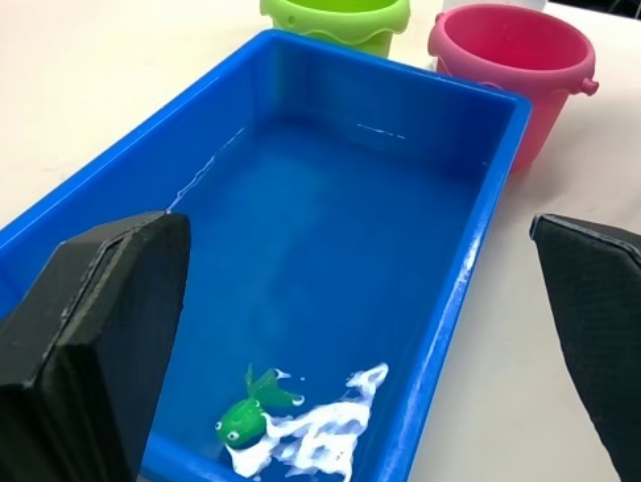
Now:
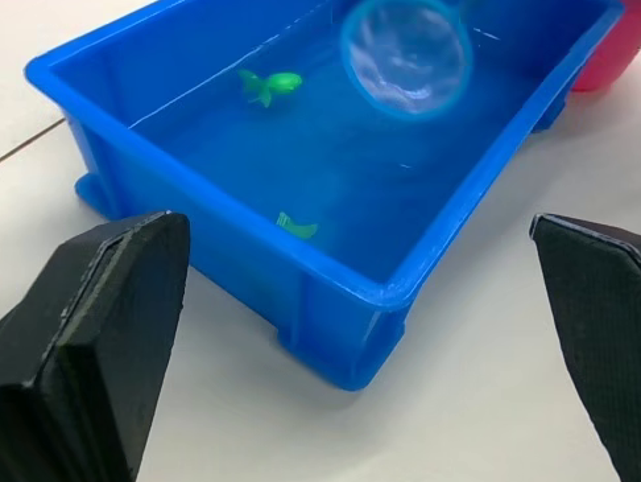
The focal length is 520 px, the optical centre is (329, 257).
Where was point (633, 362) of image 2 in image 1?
on the gripper
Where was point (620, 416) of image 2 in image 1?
on the gripper
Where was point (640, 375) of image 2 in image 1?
on the gripper
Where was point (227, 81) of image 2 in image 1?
hidden
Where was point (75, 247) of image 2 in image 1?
on the gripper
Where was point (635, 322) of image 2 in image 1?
on the gripper
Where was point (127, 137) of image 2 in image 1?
hidden
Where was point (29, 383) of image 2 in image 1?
on the gripper
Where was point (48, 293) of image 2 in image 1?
on the gripper
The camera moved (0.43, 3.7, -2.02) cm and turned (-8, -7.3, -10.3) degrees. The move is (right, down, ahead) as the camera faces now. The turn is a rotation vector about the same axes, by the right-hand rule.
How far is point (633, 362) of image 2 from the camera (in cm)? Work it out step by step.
Match in image 1: it moves with the camera, so can't triangulate
Depth by eye ≈ 6.8 cm
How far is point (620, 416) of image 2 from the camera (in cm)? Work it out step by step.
Match in image 1: it moves with the camera, so can't triangulate
Depth by eye ≈ 7.2 cm
